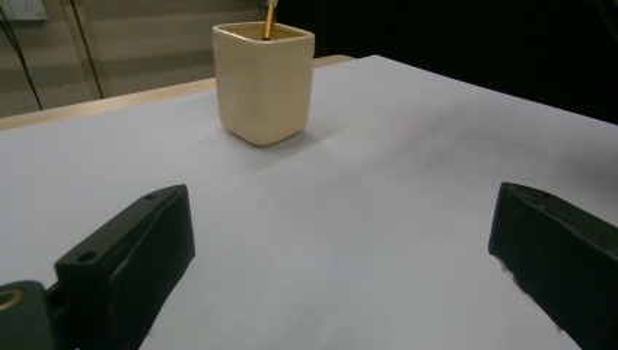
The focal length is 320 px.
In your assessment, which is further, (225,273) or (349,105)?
(349,105)

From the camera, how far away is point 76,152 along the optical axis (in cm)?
30.4

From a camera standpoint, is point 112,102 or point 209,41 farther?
point 209,41

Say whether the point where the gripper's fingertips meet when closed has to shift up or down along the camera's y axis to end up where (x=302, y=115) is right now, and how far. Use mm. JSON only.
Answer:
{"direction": "up", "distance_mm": 72}

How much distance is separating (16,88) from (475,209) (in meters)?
1.48

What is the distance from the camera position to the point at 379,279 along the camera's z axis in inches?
8.28

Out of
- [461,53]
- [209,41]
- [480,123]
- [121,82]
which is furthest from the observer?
[209,41]

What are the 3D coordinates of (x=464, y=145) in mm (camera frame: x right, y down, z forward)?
(190, -36, 382)

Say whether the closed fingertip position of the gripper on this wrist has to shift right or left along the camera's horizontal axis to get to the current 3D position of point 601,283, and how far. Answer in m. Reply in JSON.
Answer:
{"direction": "right", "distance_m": 0.044}

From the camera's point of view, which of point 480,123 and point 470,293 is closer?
point 470,293

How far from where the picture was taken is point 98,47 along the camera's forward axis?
4.067 ft

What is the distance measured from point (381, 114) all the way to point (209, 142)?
0.24 m

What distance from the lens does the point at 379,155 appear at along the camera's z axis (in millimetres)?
347

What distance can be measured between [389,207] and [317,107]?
0.708ft

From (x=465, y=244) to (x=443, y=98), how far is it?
333mm

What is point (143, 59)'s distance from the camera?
1.38 m

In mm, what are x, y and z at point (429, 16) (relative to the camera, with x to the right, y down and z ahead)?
(403, -526, 1042)

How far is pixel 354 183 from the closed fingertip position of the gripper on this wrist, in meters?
0.19

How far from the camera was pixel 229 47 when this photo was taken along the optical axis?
0.29 m

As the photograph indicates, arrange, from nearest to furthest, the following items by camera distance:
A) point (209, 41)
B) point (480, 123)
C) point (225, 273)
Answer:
point (225, 273)
point (480, 123)
point (209, 41)

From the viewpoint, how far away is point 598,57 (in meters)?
0.74

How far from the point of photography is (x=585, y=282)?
0.06 m

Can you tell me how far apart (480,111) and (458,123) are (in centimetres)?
7.3

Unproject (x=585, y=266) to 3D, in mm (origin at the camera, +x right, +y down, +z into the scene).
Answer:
(54, 18, 62)

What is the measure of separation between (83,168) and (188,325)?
19.7 centimetres

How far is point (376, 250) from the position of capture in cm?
23.2

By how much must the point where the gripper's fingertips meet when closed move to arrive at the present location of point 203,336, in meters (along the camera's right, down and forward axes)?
(-0.068, 0.081, 0.058)
